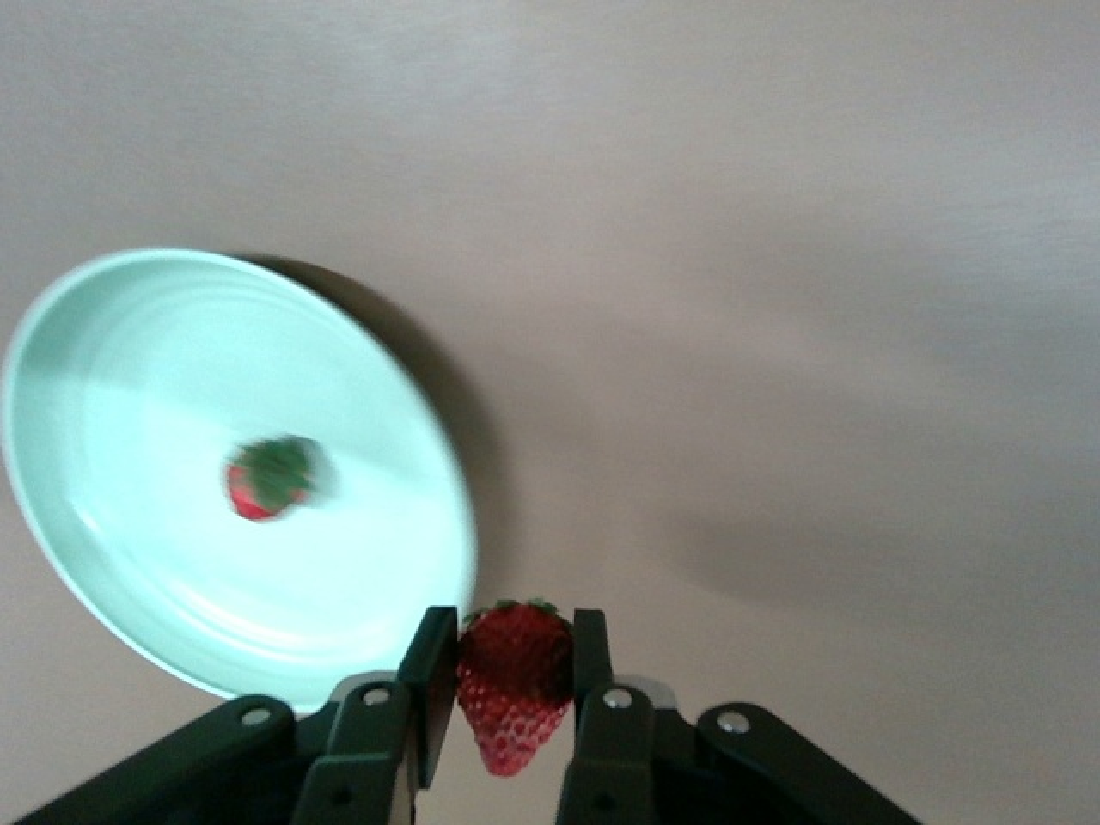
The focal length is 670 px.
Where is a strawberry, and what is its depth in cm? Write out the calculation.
Location: (511, 684)
Opposite edges: (514, 602), (514, 774)
Size in pixels = 774 − 602 = 172 px
True size ≈ 3.8 cm
Depth = focal length × true size / size in pixels = 670 × 3.8 / 172 = 14.8 cm
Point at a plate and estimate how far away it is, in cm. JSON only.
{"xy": [105, 568], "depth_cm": 29.4}
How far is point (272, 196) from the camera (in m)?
0.236
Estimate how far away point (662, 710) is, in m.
0.123
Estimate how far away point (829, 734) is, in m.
0.271
